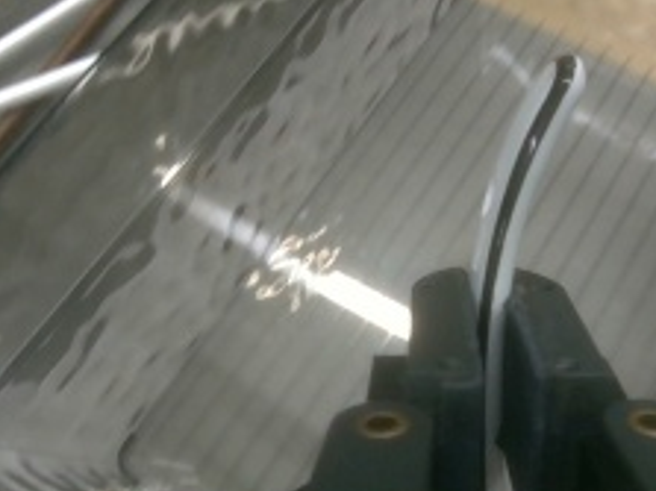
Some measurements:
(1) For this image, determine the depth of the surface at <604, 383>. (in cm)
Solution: 7.1
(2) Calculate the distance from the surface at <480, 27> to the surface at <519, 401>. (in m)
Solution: 0.232
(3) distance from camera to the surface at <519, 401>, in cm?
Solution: 7.9
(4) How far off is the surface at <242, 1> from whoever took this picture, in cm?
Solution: 23.5
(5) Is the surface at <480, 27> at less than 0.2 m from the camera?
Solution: Nope
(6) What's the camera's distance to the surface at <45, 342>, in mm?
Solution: 174
